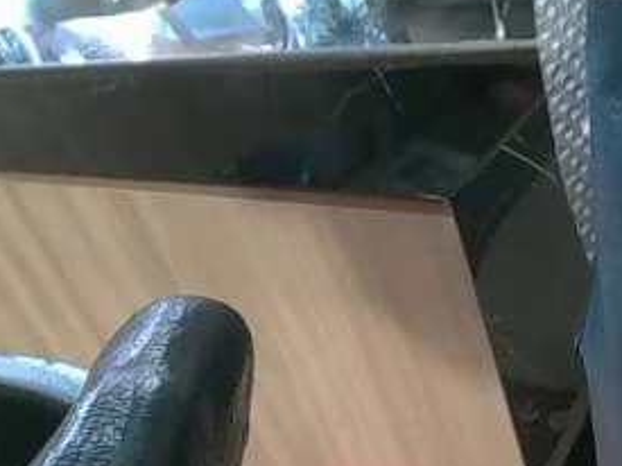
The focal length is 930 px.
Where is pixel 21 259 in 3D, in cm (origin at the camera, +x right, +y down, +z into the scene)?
(-26.3, 2.4, 86.6)

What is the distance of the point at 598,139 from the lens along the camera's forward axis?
1.070 feet

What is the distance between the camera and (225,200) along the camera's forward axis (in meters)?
0.63

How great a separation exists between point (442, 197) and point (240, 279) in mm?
220

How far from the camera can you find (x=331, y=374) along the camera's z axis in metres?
0.68

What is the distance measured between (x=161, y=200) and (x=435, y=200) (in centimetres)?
24.9

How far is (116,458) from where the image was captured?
0.07 metres

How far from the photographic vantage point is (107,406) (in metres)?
0.07

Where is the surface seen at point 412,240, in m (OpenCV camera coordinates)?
(0.060, 0.005, 0.536)

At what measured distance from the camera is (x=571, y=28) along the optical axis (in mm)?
330

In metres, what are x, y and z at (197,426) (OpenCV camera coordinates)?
(-0.009, 0.016, 0.077)

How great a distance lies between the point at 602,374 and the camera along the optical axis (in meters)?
0.41

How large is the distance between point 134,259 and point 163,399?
68.7cm

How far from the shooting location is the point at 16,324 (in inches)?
36.72

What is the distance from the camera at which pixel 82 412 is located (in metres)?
0.07

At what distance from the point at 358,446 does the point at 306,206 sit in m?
0.23
